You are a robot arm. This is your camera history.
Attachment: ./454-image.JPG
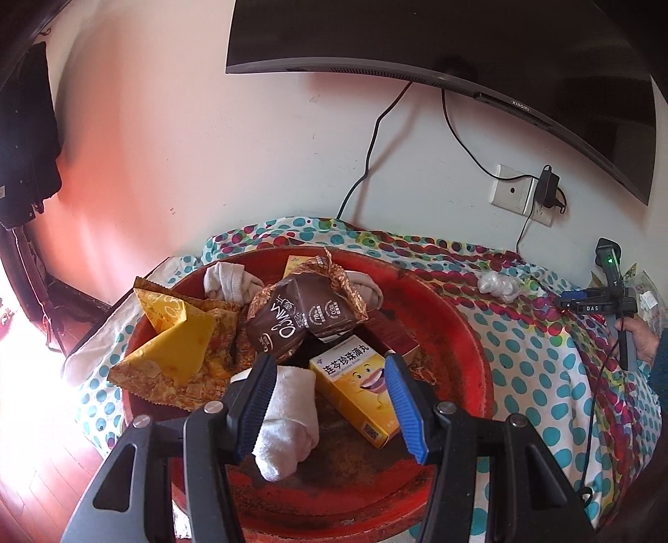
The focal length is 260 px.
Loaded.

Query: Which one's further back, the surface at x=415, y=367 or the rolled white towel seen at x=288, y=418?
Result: The surface at x=415, y=367
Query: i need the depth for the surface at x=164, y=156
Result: Roughly 48.0 cm
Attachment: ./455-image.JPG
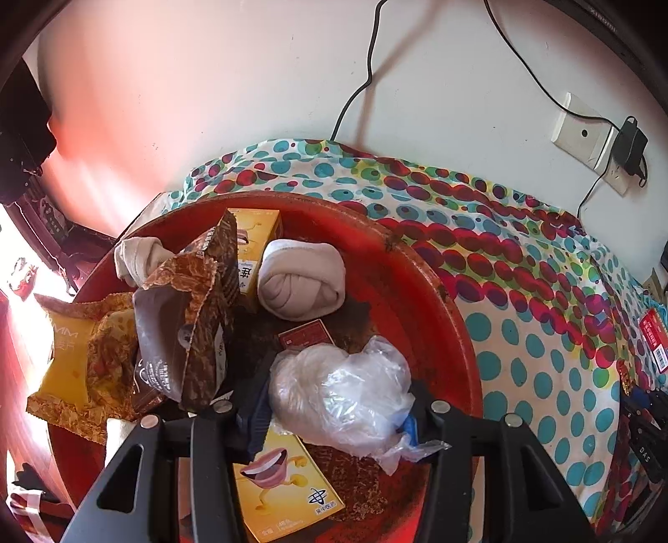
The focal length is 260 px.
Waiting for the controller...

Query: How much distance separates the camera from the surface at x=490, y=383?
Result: Roughly 15.5 cm
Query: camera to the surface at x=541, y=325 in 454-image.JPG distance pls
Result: Roughly 30.3 cm
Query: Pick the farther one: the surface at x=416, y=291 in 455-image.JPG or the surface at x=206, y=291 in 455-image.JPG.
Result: The surface at x=416, y=291 in 455-image.JPG
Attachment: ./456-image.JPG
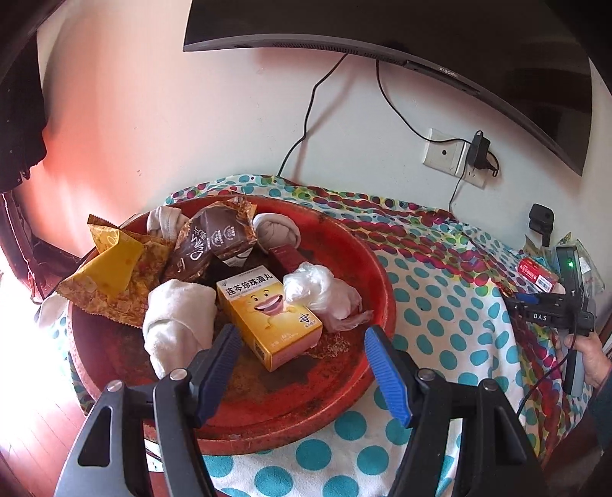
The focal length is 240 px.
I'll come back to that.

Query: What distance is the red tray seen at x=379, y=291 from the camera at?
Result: Roughly 21.9 cm
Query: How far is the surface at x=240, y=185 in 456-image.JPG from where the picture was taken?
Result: Roughly 45.3 cm
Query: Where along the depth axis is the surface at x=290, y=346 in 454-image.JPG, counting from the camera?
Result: Roughly 18.9 cm
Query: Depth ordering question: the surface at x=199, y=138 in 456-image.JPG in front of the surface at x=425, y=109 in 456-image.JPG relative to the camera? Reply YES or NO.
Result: NO
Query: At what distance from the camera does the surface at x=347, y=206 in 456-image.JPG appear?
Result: Roughly 44.7 cm
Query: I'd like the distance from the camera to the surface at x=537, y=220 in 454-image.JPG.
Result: Roughly 40.0 cm
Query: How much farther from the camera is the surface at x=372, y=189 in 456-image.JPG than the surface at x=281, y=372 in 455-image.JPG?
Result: 39.0 cm
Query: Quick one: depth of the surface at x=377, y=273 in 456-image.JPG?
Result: Roughly 23.1 cm
